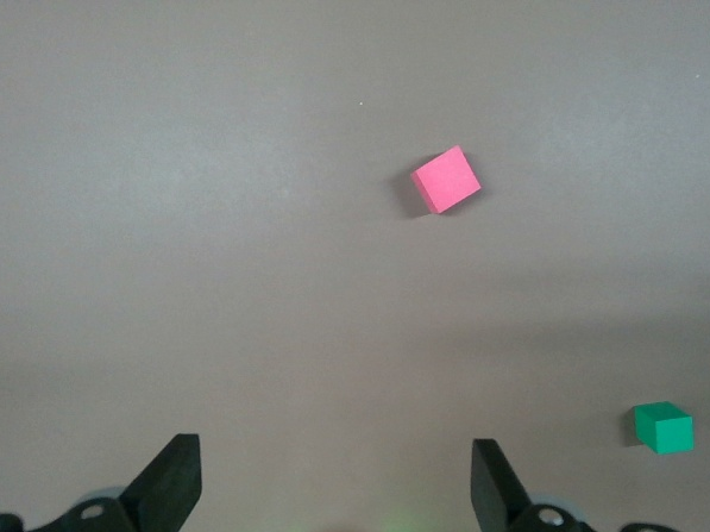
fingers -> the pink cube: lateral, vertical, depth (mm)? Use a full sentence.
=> From the current fingertip position, the pink cube is reached by moving 106 millimetres right, 159 millimetres up and 407 millimetres forward.
